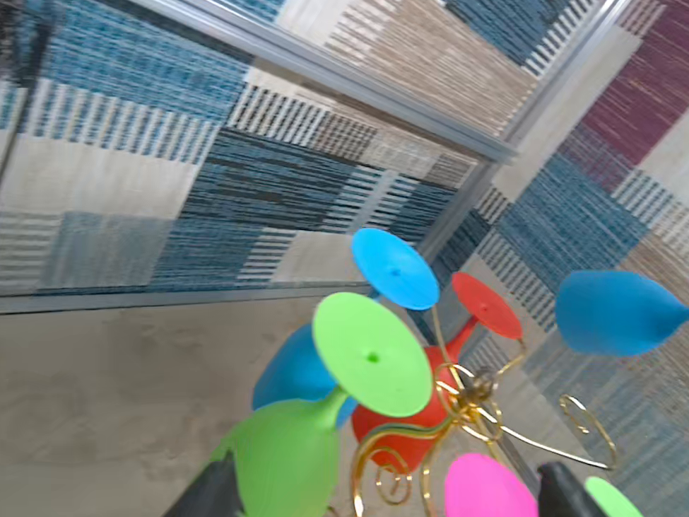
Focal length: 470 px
[request] If you measured straight from the spot at (193, 81) to the spot at (560, 187) with a ruler, what would you get?
[reply] 65.6 cm
[request] Can you tell if the spot at (560, 187) is more than 60 cm away from the camera? Write 1 for yes and 0 for no.
[reply] 1
[request] What's the difference between how far the spot at (143, 315) is and how far the spot at (193, 81) is from the camera?
[reply] 12.6 cm
[request] The spot at (393, 41) is how far from the camera?
[reply] 61.4 cm
